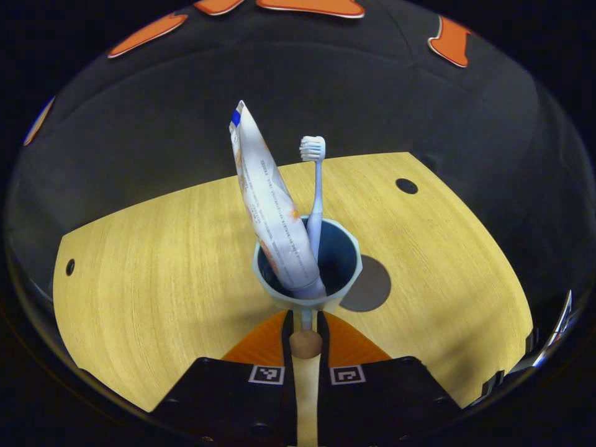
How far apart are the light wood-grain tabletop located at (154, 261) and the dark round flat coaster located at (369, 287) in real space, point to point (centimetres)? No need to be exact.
Around 36 cm.
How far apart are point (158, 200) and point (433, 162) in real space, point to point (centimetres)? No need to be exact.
Around 75 cm.
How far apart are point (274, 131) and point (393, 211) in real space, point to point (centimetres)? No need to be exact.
Around 28 cm.
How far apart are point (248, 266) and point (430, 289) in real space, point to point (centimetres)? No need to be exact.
Around 30 cm.
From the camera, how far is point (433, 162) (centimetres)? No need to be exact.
Somewhere near 47 cm.
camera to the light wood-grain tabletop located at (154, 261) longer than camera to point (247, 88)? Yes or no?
Yes
